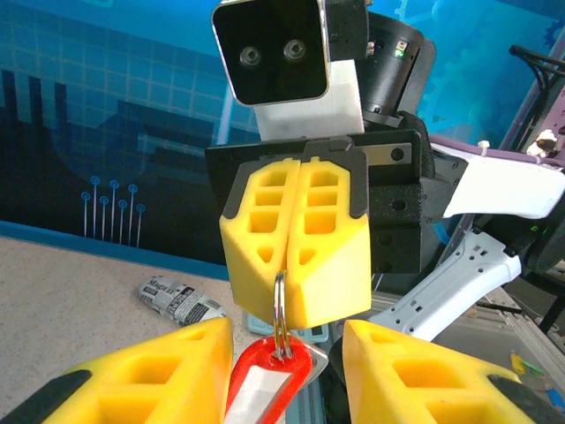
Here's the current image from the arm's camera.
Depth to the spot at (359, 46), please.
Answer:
The spot at (359, 46) sits about 13.9 centimeters away.
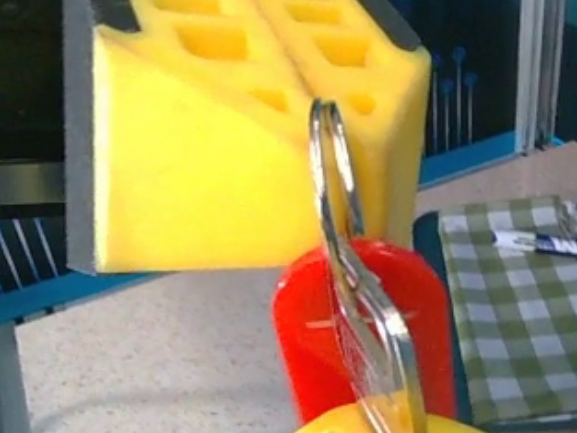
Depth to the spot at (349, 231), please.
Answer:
The spot at (349, 231) sits about 8.7 centimeters away.
